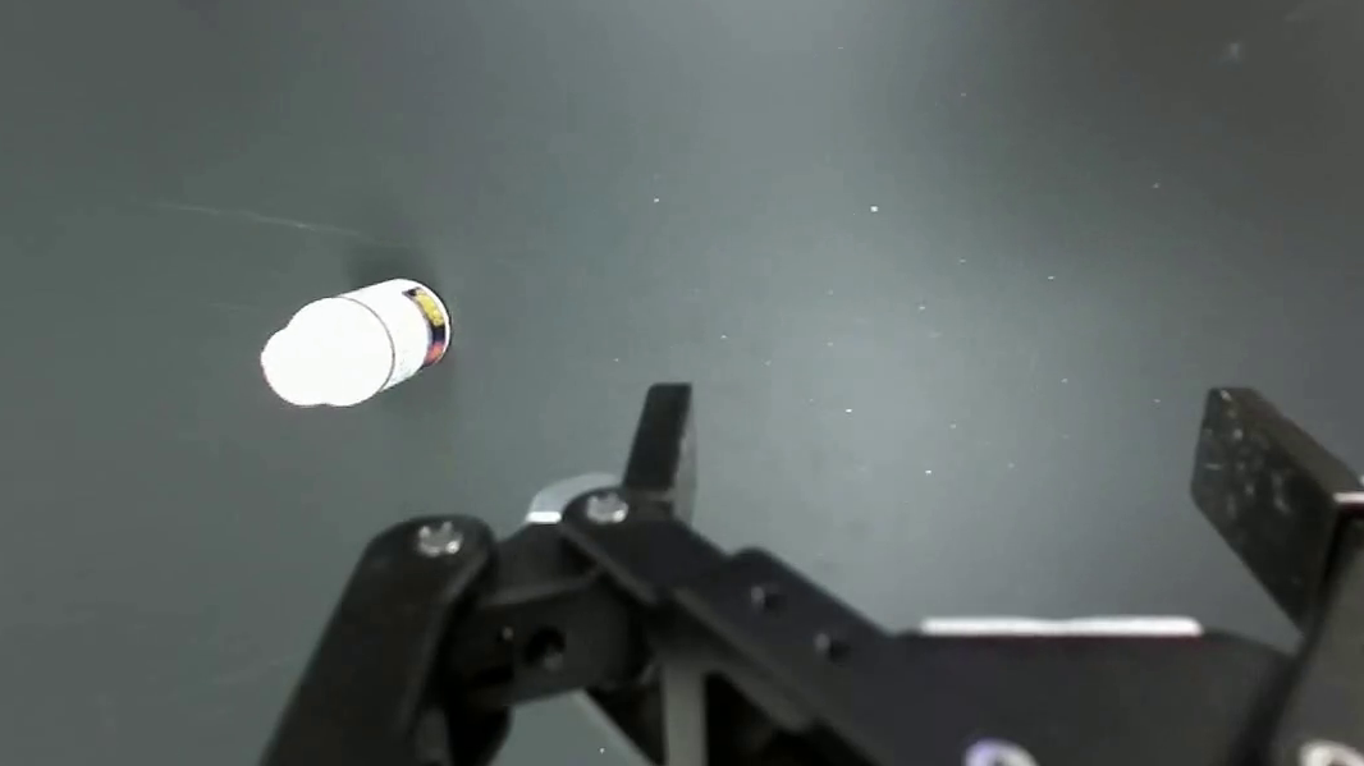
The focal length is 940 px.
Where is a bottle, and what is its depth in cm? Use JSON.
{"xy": [355, 340], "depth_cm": 48.2}
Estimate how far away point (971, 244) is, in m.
0.509
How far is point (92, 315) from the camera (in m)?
0.590
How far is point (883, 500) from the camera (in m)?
0.546
